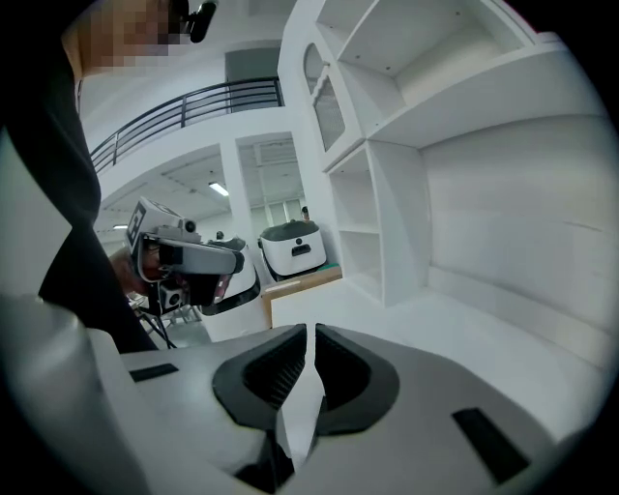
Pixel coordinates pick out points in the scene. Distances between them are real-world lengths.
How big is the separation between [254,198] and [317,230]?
3.262m

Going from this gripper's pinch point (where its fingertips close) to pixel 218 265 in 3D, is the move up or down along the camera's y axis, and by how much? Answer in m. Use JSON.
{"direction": "up", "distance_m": 0.037}

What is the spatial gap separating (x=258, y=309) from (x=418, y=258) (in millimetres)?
1137

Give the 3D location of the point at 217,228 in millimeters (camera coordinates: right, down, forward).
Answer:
(-3067, -711, 4392)

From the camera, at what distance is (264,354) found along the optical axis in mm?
65

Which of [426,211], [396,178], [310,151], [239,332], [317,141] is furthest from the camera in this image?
[310,151]

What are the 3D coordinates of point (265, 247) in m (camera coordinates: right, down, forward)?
(-0.386, -0.025, 1.267)

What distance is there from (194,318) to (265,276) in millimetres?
1947

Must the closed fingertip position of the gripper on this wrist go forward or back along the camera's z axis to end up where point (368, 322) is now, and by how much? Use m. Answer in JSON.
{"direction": "forward", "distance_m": 0.285}

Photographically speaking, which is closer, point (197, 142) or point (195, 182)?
point (197, 142)

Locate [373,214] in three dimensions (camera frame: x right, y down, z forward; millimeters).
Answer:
(320, -176, 674)

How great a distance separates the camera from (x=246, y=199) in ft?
5.956

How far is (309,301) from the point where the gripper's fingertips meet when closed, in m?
0.498

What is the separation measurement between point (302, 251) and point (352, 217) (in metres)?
0.664

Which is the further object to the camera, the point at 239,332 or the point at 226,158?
the point at 226,158

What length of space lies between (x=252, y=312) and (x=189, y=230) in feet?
3.531

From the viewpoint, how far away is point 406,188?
37.7 centimetres

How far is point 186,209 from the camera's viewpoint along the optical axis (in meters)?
3.639

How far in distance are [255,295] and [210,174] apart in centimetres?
337.3

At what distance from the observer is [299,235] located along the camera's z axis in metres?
1.214

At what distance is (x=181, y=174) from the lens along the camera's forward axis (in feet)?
7.659

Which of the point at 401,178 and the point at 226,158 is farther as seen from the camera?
the point at 226,158

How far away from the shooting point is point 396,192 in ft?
1.210

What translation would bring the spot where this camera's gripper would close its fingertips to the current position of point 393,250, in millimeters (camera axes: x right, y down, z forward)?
(256, -50, 291)

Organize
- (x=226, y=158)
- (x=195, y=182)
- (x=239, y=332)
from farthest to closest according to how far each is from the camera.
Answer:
1. (x=195, y=182)
2. (x=226, y=158)
3. (x=239, y=332)

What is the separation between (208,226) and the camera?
430.1 cm

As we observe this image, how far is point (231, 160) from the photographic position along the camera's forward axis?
167.7 cm
